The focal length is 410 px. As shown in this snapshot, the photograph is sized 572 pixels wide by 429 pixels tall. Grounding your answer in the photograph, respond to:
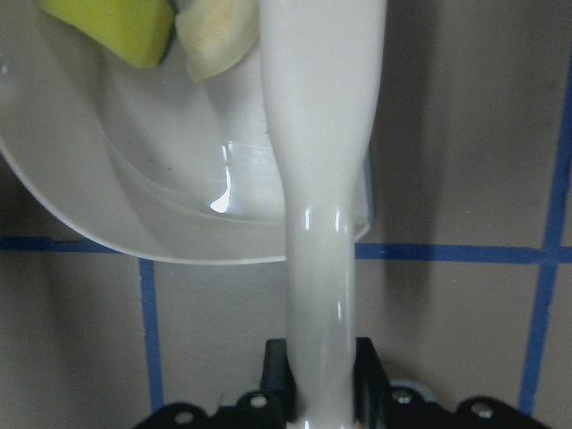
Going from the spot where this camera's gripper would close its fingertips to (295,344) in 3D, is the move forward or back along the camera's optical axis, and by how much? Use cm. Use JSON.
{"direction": "back", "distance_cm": 2.7}

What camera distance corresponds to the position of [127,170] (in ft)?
0.70

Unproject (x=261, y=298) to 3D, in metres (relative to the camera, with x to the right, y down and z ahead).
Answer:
(-0.019, 0.054, 0.256)

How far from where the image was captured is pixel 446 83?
0.709 feet

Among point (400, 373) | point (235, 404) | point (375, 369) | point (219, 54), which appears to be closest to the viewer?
point (235, 404)

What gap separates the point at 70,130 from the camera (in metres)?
0.19

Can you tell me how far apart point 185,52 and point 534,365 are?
0.866 feet

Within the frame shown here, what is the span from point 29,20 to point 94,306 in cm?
17.4

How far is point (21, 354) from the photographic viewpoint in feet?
0.94

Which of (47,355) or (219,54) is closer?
(219,54)

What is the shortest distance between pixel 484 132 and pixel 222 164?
140 mm

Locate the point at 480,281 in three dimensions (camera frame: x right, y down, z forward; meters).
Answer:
(0.109, 0.040, 0.238)

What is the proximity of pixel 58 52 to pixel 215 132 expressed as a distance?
0.261ft

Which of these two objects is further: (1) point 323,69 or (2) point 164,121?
(2) point 164,121

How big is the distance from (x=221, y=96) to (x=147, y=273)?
122 millimetres

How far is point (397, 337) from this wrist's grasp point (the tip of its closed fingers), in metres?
0.11

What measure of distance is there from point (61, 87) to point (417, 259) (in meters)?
0.20

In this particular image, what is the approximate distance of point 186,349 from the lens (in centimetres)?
27.1

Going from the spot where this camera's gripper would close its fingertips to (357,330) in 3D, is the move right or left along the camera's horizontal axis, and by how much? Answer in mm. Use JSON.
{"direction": "right", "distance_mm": 30}

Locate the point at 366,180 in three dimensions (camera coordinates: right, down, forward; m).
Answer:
(0.041, -0.017, 0.226)

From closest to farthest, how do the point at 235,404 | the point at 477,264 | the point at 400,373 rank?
1. the point at 235,404
2. the point at 477,264
3. the point at 400,373

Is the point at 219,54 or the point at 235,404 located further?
the point at 219,54

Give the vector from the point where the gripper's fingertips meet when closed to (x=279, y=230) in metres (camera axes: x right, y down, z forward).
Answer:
(-0.017, -0.050, 0.054)

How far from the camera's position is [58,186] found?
170 mm

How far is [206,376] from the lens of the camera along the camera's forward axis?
27.4 cm

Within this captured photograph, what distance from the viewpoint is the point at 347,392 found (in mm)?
132

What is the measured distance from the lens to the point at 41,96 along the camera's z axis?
177 millimetres
